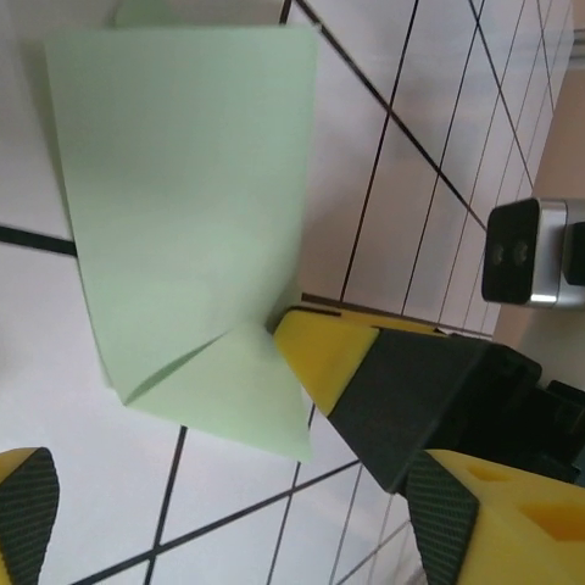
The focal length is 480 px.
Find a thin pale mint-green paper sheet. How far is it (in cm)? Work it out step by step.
Position in the image: (183, 122)
Edges: (180, 29), (180, 422)
Size in pixels = 422 - 29 = 393 px
Physical size ≈ 12.1 cm
Distance from the camera = focal length × physical size / size in pixels = 480 × 12.1 / 393 = 14.8 cm
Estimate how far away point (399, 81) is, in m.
0.241
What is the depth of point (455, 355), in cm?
15.5
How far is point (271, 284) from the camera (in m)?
0.191
